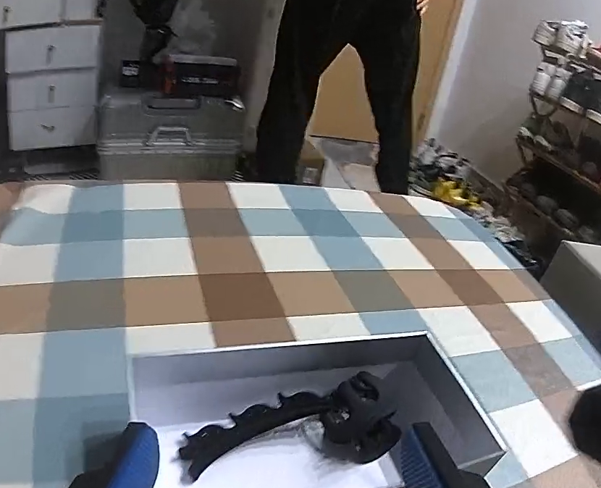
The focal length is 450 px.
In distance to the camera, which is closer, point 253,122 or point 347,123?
point 253,122

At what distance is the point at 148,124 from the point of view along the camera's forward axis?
1.318m

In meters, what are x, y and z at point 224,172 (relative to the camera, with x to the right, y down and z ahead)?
(-0.251, -0.245, 1.484)

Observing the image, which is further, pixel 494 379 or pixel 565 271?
pixel 565 271

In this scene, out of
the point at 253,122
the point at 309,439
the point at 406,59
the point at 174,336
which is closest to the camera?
the point at 309,439

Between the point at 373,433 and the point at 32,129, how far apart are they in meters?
1.640

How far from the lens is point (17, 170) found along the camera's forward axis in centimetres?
146.6

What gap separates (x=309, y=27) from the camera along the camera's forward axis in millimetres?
1026

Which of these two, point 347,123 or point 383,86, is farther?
point 347,123

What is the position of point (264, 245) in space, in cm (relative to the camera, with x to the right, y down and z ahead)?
(-3.6, 0.2, 44.6)

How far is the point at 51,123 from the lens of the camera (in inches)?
55.78

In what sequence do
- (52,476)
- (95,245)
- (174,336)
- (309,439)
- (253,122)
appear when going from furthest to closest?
(253,122)
(95,245)
(174,336)
(309,439)
(52,476)

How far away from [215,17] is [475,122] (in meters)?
1.401

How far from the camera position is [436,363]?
257 mm

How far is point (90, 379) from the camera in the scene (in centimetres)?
26.0

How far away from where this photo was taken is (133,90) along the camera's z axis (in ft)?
4.358

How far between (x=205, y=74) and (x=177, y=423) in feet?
4.188

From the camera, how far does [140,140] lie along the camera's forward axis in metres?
1.332

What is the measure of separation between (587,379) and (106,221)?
0.518 meters

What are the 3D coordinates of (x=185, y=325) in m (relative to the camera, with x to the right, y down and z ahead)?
(-0.087, 0.060, 0.324)

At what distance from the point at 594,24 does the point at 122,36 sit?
1.993 m

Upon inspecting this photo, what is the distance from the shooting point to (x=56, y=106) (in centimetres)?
139.2

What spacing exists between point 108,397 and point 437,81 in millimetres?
2514
